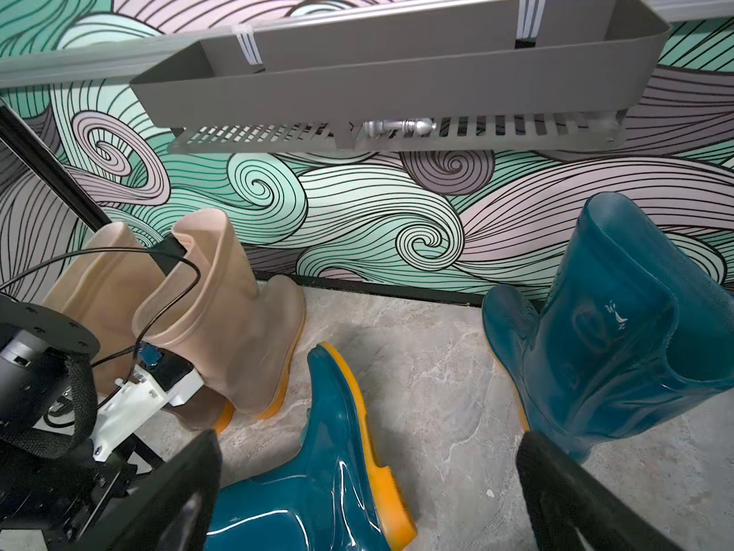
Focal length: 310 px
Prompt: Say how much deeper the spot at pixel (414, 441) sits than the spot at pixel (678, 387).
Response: 23.5 centimeters.

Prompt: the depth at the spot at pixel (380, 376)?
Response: 48.5 centimeters.

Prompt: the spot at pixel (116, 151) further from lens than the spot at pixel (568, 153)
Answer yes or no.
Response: Yes.

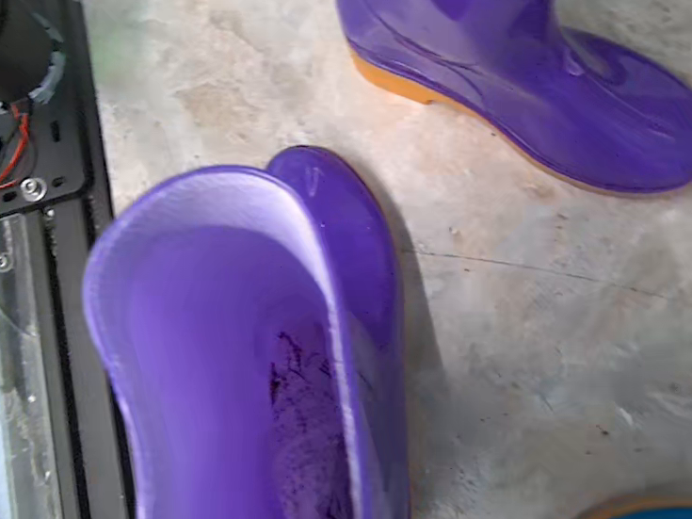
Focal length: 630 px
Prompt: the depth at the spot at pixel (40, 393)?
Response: 41.7 centimeters.

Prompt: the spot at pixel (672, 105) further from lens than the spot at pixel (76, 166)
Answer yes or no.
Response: No.

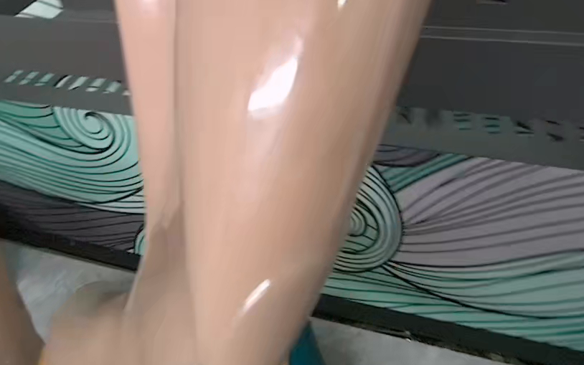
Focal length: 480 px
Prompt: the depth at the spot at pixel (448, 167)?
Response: 46.4 centimeters.

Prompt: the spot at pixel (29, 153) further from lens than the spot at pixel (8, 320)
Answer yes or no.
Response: Yes.

